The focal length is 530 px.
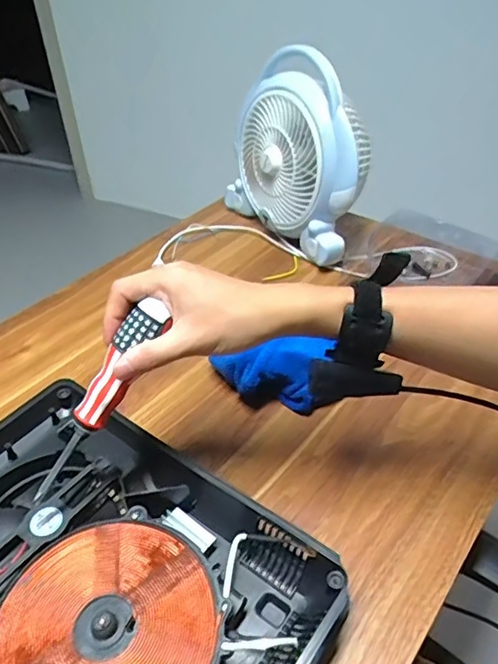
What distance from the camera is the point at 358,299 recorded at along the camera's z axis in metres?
0.389

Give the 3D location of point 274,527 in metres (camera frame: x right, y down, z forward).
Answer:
(0.020, 0.153, 0.419)

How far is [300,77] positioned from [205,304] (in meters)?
0.519

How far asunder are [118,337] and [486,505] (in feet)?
1.186

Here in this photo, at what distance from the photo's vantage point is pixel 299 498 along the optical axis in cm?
49.6

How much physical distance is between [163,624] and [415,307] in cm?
28.4

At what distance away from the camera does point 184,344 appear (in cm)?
38.6

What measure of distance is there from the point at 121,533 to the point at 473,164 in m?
0.563

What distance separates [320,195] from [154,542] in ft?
1.725

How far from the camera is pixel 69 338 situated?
68.4 centimetres

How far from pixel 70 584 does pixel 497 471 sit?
390 millimetres

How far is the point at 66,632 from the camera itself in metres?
0.362

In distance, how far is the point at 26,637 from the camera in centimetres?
35.9

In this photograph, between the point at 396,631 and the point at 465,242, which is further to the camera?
the point at 465,242

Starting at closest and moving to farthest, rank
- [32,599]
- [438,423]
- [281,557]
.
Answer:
1. [32,599]
2. [281,557]
3. [438,423]

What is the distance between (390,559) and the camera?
45.0cm

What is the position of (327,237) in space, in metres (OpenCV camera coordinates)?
(0.113, -0.135, 0.762)

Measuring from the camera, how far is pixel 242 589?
0.417 meters

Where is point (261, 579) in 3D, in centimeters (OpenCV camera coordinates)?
(1.0, 19.5, 42.0)

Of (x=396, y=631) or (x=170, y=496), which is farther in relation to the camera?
(x=170, y=496)

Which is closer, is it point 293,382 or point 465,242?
point 293,382

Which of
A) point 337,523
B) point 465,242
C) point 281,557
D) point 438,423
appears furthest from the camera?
point 465,242

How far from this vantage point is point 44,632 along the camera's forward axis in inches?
14.25
